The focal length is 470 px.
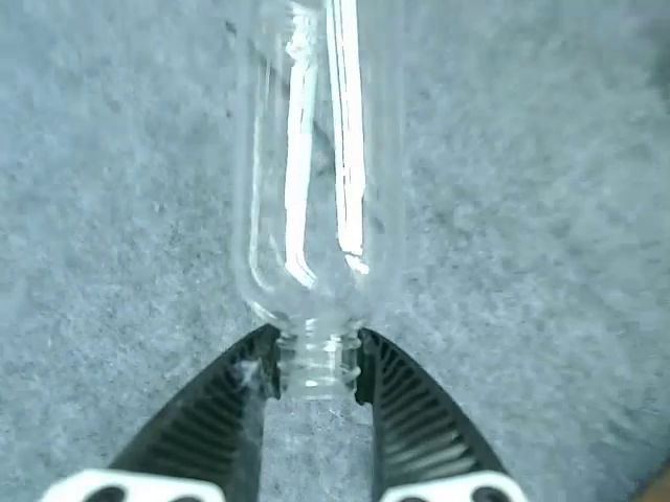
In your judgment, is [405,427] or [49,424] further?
[49,424]

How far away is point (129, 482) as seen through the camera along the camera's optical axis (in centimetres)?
7.3

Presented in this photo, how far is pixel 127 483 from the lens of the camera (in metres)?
0.073

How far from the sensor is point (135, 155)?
200mm

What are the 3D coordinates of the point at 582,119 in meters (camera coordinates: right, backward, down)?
(0.094, -0.189, -0.053)

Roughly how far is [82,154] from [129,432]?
117 millimetres

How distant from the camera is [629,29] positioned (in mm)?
190

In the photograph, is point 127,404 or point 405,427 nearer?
point 405,427

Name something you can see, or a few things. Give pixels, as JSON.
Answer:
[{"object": "uncapped bottle", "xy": [313, 158]}]

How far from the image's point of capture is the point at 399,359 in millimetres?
114

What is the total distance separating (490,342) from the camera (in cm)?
18.5

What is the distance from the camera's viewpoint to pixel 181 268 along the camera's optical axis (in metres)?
0.195

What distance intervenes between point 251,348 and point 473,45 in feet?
0.506

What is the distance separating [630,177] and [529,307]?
0.065m

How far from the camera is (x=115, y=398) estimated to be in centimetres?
19.2

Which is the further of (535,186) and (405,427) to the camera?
(535,186)

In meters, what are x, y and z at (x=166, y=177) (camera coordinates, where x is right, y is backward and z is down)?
(-0.076, -0.198, -0.031)

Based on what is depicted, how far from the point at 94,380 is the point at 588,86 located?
0.232m
